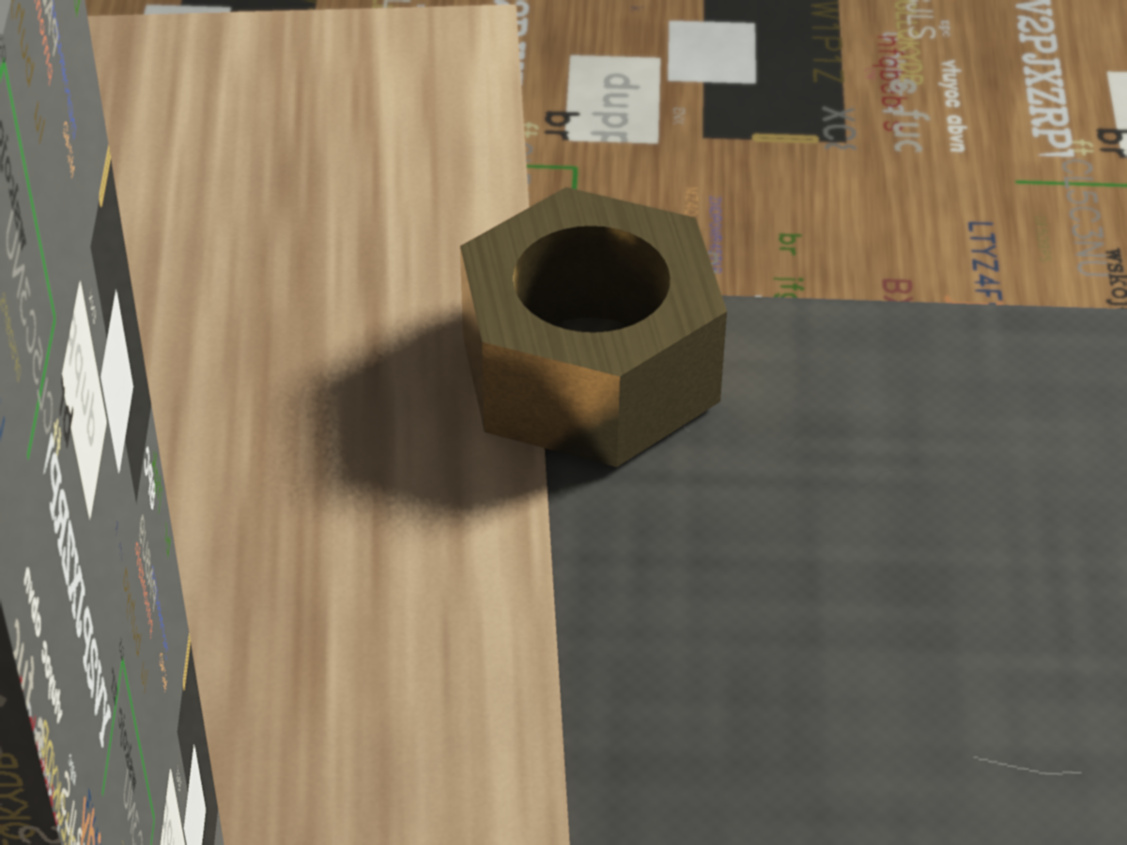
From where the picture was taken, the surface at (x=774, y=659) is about 363 mm away.
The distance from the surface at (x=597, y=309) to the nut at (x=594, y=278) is 7 mm.
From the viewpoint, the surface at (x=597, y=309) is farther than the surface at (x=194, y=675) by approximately 110 mm.
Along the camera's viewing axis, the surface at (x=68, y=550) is 219 mm out.
